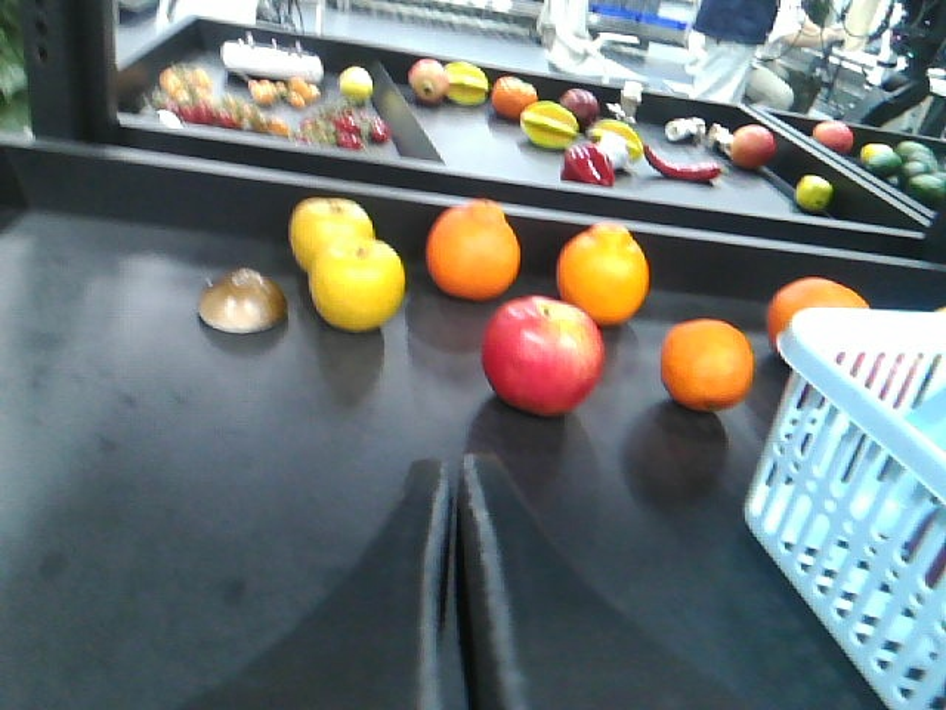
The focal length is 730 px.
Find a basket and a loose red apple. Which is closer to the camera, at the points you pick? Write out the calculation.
Basket: pixel (858, 335), depth ≈ 47.7 cm
Loose red apple: pixel (544, 352), depth ≈ 54.7 cm
Depths: 47.7 < 54.7
Answer: basket
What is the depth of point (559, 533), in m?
0.473
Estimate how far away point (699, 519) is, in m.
0.511
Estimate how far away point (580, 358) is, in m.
0.552
